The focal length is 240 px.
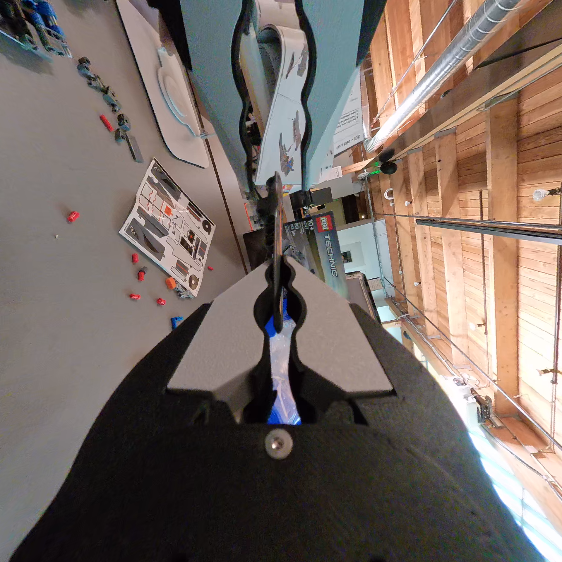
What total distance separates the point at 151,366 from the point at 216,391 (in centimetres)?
2.2

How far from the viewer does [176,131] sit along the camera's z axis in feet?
1.402

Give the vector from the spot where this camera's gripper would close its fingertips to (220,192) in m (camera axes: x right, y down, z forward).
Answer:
(-0.150, -0.202, 0.426)

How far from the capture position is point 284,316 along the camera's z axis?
0.579 m

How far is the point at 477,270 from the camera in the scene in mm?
4072

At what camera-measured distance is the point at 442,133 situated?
3905 mm

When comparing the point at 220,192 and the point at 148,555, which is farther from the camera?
the point at 220,192

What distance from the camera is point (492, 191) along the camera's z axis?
117.42 inches

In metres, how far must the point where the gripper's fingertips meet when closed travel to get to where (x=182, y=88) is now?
0.535

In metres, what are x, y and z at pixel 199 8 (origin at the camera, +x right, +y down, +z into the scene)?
(-0.032, -0.107, 0.092)

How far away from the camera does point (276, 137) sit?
0.412m

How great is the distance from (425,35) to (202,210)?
5.307 metres

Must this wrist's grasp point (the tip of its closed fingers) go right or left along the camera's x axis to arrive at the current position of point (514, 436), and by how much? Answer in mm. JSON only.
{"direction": "right", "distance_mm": 3482}

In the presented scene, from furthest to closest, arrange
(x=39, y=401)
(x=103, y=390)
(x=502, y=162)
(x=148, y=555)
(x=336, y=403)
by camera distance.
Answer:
(x=502, y=162) > (x=103, y=390) > (x=39, y=401) > (x=336, y=403) > (x=148, y=555)

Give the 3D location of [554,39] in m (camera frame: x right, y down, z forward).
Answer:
(1.870, -1.656, 1.614)

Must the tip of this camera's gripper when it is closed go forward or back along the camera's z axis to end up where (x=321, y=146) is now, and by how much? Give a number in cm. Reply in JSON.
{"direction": "back", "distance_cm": 2.1}

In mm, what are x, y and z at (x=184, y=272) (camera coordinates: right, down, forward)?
(-145, -13, 356)

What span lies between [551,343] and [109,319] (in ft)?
14.794

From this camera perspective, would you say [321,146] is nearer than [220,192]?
Yes

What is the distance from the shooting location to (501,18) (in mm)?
1893

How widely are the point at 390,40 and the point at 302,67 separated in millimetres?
6416

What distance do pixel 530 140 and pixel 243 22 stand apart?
4071 millimetres

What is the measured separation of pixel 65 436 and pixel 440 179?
206.67 inches

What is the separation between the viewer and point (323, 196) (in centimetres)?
453.3

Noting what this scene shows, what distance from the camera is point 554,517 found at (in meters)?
2.712

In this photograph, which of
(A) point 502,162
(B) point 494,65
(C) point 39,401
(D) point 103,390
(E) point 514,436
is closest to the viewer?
(C) point 39,401

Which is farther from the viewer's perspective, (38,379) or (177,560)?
(38,379)
